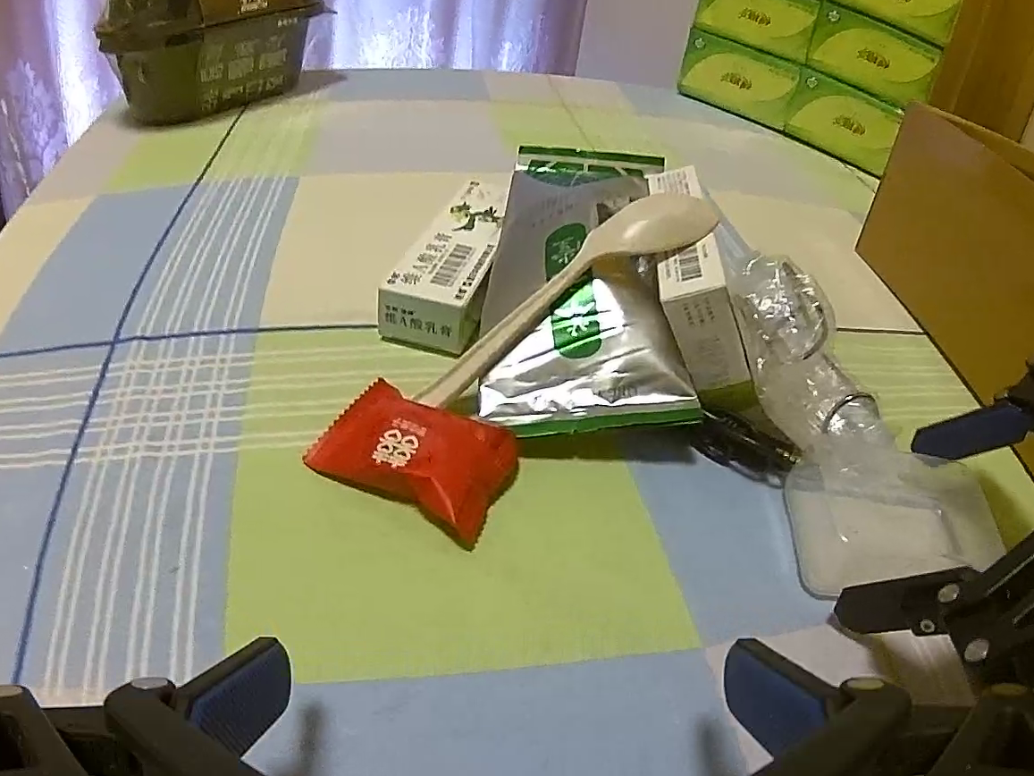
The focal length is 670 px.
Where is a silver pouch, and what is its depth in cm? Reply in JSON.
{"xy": [595, 349], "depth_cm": 24.7}
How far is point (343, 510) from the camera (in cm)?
22.3
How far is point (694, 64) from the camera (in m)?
0.602
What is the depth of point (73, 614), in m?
0.180
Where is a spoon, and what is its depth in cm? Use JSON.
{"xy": [652, 226], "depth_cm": 24.4}
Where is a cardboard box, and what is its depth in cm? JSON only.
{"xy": [1007, 242], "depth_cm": 27.8}
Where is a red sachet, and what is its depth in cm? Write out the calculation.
Position in the image: (413, 458)
Endpoints: (392, 500), (439, 408)
Size in the image = √((439 - 392)² + (500 - 408)²) = 103 px
Physical size ≈ 3.5 cm
Depth = focal length × physical size / size in the image = 670 × 3.5 / 103 = 22.8 cm
